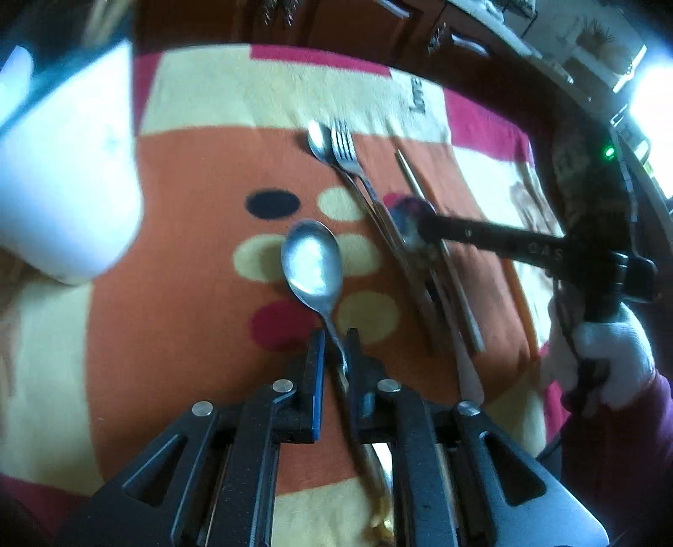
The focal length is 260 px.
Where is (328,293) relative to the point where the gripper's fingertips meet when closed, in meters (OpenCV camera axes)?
(-0.002, -0.025, 0.015)

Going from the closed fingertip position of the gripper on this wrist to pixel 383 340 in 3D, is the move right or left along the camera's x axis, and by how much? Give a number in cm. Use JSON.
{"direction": "right", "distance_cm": 3.0}

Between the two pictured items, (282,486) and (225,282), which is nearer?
(282,486)

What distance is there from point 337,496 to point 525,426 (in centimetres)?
16.2

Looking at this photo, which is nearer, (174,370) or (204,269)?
(174,370)

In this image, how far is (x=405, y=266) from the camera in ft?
0.56

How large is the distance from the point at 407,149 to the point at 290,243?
0.18 metres

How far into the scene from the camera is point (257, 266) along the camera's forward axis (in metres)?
0.14

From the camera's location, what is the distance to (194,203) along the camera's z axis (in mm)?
149

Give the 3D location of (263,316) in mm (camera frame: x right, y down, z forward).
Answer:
(-36, 21, 133)

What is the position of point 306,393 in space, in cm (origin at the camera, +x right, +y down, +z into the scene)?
(-0.8, 3.8, 7.8)

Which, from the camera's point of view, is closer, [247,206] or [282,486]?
[282,486]

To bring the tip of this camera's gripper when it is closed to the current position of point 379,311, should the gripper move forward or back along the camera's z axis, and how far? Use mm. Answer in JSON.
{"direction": "forward", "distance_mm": 23}

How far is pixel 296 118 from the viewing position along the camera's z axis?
0.677 ft

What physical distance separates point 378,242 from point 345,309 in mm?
56

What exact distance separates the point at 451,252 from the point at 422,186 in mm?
71

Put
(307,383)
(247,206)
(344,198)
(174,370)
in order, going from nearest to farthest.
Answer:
(307,383) < (174,370) < (247,206) < (344,198)

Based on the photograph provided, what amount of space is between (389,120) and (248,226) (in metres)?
0.20

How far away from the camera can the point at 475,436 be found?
2.12 inches

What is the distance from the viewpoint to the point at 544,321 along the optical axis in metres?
0.20

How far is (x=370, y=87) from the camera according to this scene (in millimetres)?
227

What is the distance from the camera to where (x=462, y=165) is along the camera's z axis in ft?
0.87

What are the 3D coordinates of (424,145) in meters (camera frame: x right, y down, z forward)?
(0.103, -0.146, 0.253)

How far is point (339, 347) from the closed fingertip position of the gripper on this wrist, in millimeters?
5

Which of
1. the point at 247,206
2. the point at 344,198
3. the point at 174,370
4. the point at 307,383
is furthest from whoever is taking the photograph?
the point at 344,198

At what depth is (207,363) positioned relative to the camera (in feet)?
0.37

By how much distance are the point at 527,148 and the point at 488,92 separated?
0.53 meters
